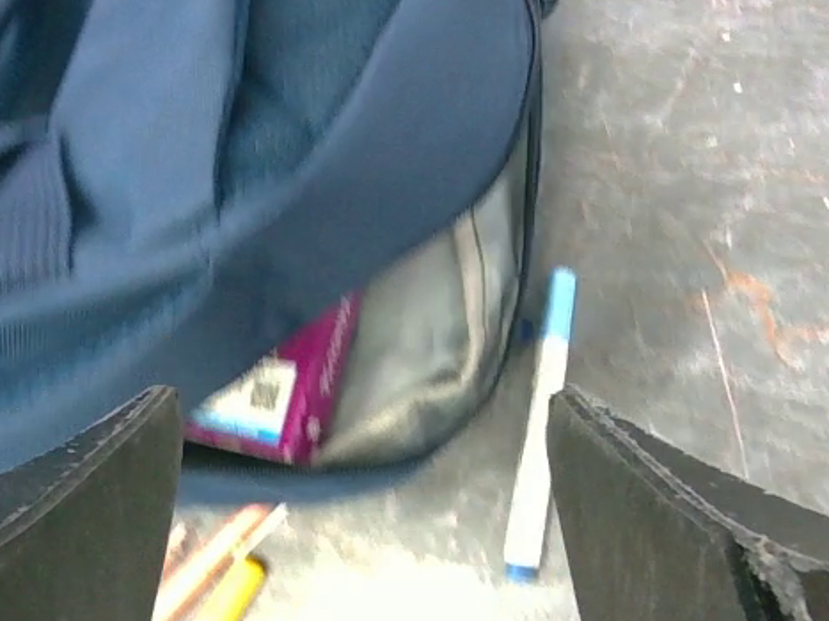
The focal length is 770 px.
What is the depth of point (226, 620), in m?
0.321
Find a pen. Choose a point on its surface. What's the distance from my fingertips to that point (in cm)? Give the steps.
Where the fingertips would meet: at (364, 399), depth ≈ 15.0 cm
Pen: at (529, 488), depth ≈ 30.0 cm
Forward = object depth − fingertip depth = 30.0 − 15.0 = 15.0 cm
Right of the fingertips ≈ 6.3 cm
Down from the fingertips ≈ 5.2 cm
Distance = √(forward² + right² + down²) = √(15.0² + 6.3² + 5.2²) = 17.1 cm
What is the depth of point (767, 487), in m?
0.271
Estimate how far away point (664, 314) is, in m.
0.303
